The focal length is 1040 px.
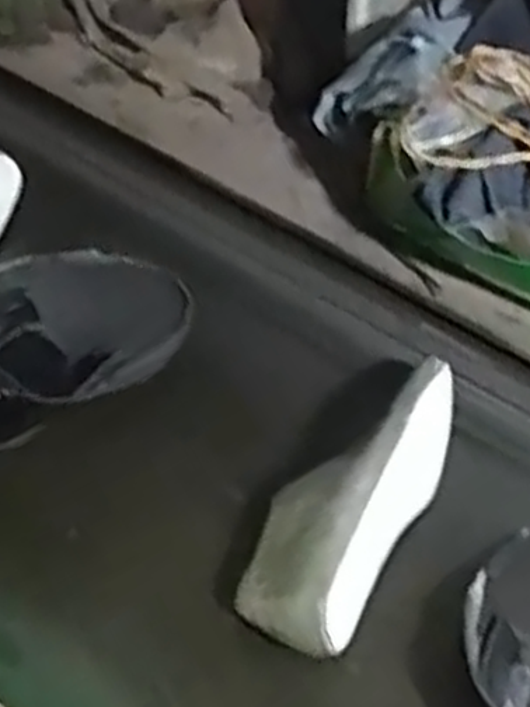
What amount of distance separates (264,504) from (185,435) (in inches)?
4.59

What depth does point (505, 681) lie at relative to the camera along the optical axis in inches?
26.72

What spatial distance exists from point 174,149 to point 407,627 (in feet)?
2.29

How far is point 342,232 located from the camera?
1.04 meters

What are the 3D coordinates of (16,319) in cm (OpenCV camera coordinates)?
(-21.1, -3.1, 91.0)

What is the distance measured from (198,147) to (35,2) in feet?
1.20

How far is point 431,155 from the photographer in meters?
0.85

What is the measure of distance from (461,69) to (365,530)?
434 mm

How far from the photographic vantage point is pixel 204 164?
1.21 metres

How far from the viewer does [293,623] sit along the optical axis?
68.8cm

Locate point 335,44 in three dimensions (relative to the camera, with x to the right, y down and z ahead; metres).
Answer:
(0.075, -0.327, 1.080)

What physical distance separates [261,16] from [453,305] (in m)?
0.47

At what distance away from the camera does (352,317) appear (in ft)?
3.27

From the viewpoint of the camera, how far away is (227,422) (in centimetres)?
86.7

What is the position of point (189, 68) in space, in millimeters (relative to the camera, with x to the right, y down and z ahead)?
(-85, -327, 1182)

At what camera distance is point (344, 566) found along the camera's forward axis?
0.69 m

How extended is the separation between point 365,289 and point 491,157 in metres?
0.22

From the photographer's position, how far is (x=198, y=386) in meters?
0.86
